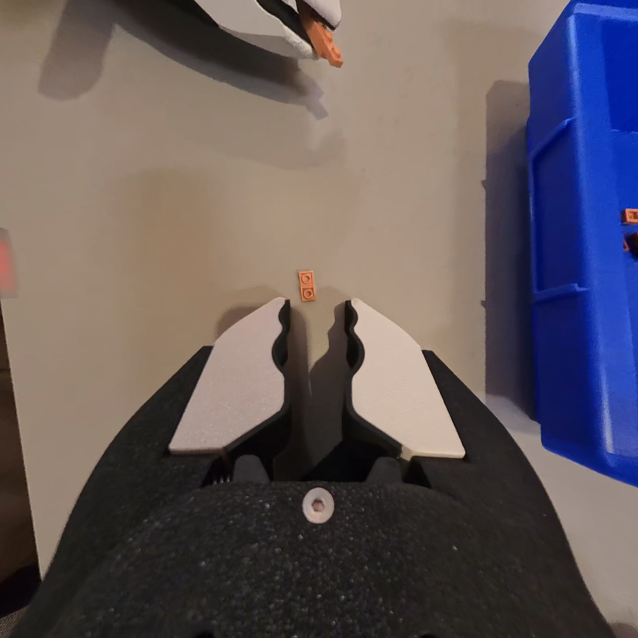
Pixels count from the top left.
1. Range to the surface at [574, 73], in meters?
0.118 m from the camera.
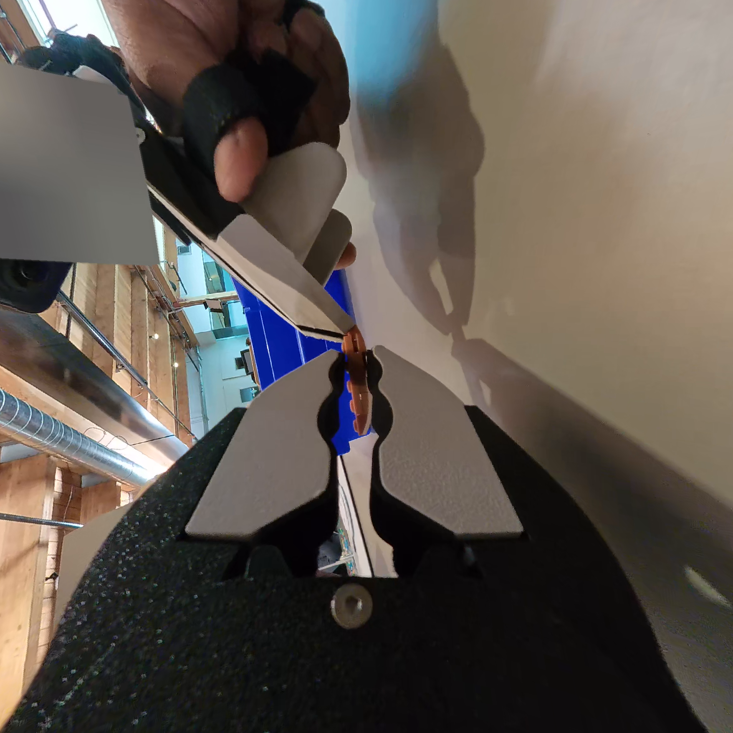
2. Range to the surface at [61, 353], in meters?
2.627 m from the camera.
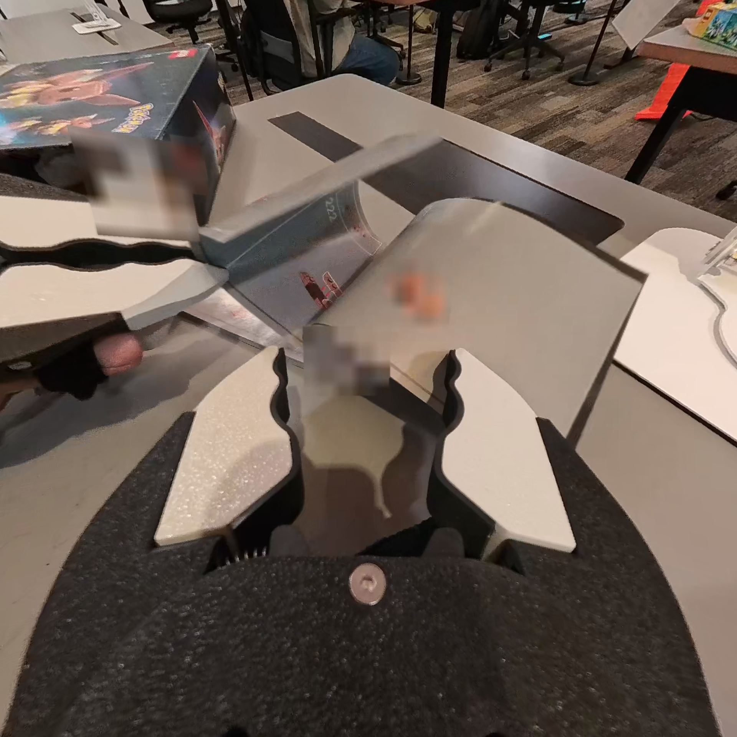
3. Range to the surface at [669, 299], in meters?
0.214 m from the camera.
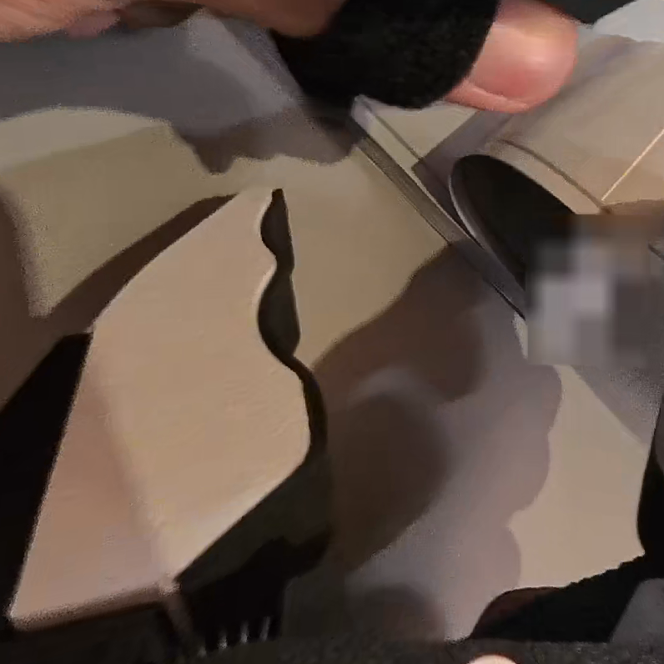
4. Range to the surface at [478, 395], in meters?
0.167 m from the camera.
